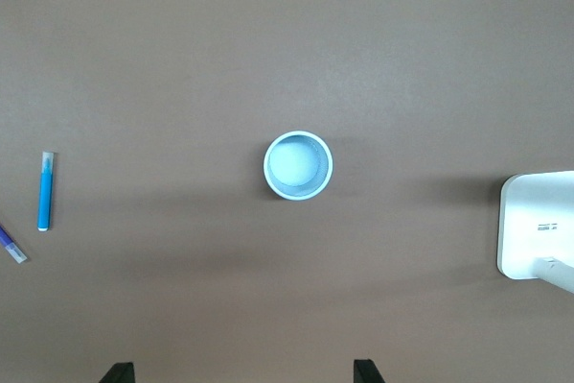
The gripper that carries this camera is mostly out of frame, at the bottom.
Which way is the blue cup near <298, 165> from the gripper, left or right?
right

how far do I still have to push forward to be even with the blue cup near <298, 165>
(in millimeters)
426

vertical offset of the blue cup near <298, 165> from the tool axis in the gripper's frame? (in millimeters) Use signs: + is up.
114

